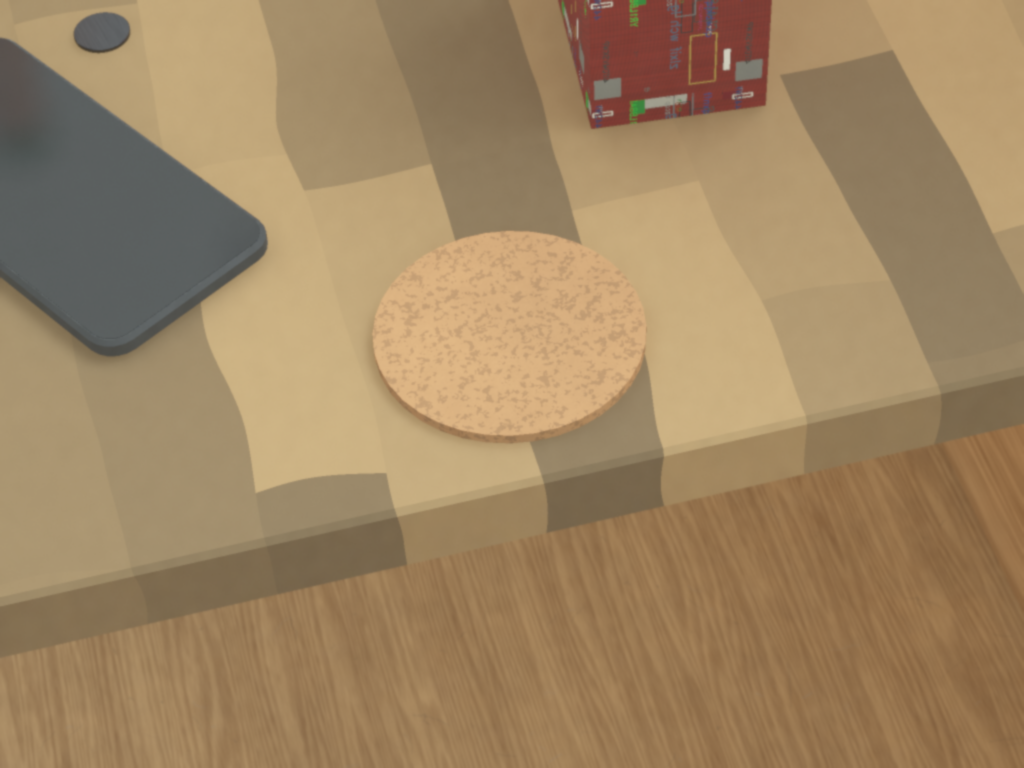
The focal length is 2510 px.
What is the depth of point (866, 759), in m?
1.618
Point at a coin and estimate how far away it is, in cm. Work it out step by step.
Pixel: (102, 32)
Endpoints: (74, 32), (130, 32)
Size in the image = 130 - 74 = 56 px
Real size: about 2.1 cm
Depth = focal length * real size / size in the image = 2510 * 2.1 / 56 = 94.1 cm
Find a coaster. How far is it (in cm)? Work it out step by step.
Pixel: (509, 337)
Endpoints: (373, 337), (645, 337)
Size in the image = 645 - 373 = 272 px
Real size: about 9.0 cm
Depth = focal length * real size / size in the image = 2510 * 9.0 / 272 = 83.1 cm
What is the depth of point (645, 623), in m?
1.693
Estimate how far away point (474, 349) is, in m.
0.826
